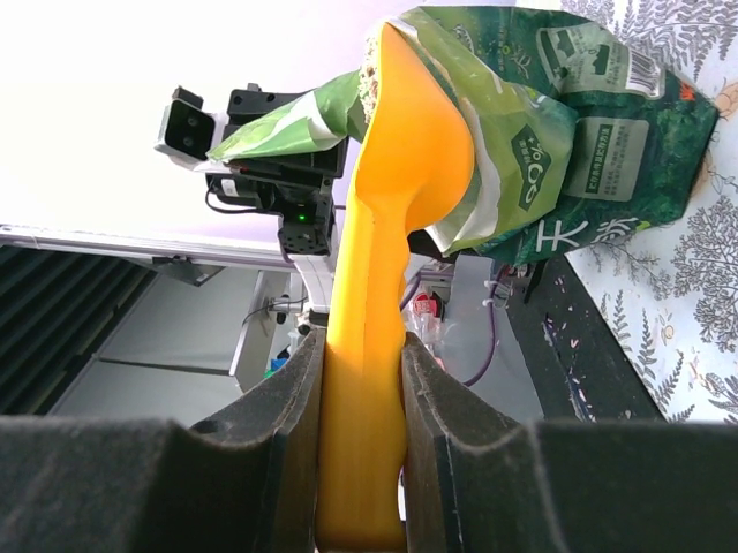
Question: What distance separates the spot at pixel (706, 278) from the camera? (Unit: cm) A rough figure will do. Tell me briefly.
Answer: The distance from the camera to the spot at pixel (706, 278) is 23 cm.

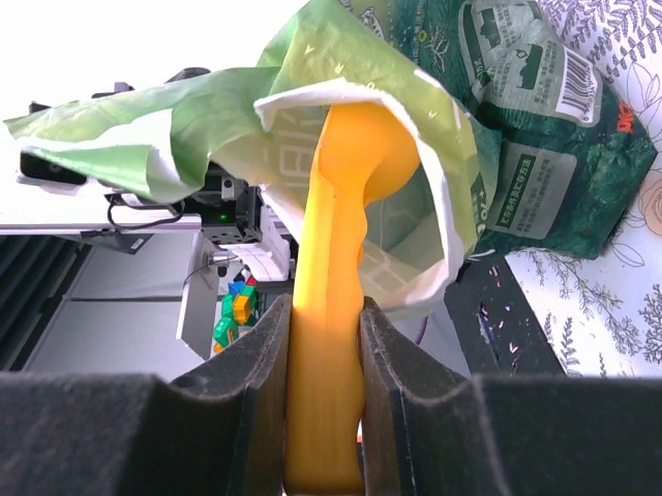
Question: What distance separates the spot at pixel (232, 96) from the camera? (Unit: cm) A rough figure will do. Tell me briefly.
Answer: The distance from the camera to the spot at pixel (232, 96) is 16 cm.

